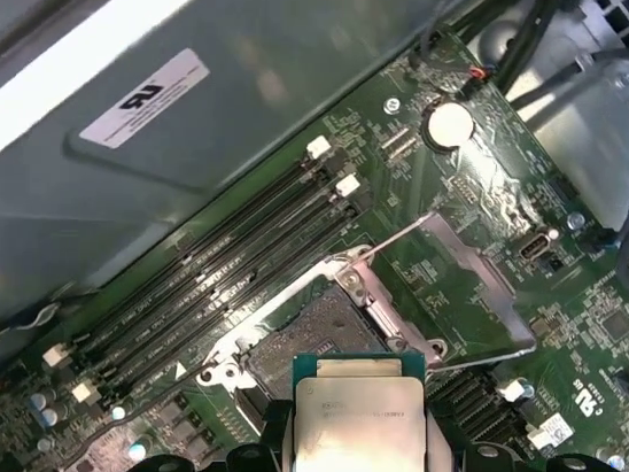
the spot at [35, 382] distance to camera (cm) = 22.1
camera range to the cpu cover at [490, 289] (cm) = 21.0
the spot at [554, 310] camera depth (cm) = 20.9
